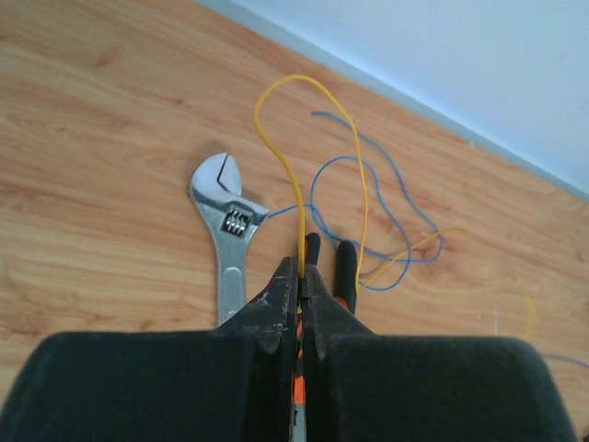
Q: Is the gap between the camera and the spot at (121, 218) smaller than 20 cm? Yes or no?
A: no
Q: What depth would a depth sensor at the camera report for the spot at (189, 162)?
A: 28 cm
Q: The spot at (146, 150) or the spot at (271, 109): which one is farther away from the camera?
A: the spot at (271, 109)
